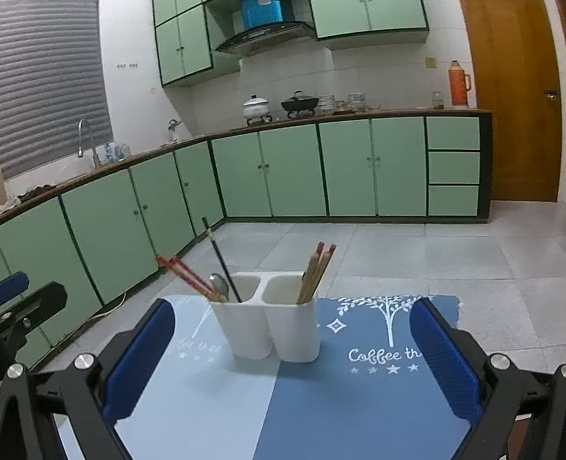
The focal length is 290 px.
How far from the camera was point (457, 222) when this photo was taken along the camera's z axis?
5.716 ft

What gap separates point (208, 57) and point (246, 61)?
45.1 cm

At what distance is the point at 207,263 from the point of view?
1.856m

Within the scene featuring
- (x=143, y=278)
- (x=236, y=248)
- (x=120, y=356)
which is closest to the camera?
(x=120, y=356)

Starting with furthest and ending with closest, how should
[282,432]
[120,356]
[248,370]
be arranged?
[248,370]
[282,432]
[120,356]

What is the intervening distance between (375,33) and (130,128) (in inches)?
80.49

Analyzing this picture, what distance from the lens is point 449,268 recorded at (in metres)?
1.331

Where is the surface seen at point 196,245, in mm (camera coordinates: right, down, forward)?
(-669, 123, 2150)

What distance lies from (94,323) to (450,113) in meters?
2.488

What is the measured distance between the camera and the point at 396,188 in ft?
5.996

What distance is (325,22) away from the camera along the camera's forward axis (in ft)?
5.196

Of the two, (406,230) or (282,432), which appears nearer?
(282,432)

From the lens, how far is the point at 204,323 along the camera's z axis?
1.691 feet

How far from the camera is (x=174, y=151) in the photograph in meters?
1.905

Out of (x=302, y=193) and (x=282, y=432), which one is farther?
(x=302, y=193)

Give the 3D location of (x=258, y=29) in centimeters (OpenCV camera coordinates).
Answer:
(-19.5, -148.8, 176.0)

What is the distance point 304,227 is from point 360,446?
1906 millimetres

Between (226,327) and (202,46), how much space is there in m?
2.401

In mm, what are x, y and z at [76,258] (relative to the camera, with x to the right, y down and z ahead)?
(-1112, 160, 1249)

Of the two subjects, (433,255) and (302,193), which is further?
(302,193)

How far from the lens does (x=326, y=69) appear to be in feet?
6.980

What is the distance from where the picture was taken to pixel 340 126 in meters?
1.800

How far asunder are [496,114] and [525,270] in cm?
136.8
